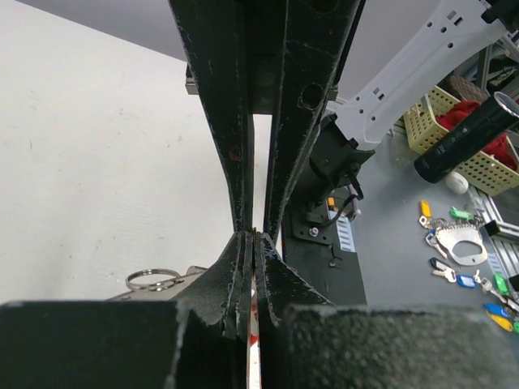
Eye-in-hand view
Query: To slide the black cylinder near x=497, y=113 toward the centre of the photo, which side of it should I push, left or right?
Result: right
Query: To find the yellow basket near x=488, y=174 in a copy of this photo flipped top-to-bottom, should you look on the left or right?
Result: right
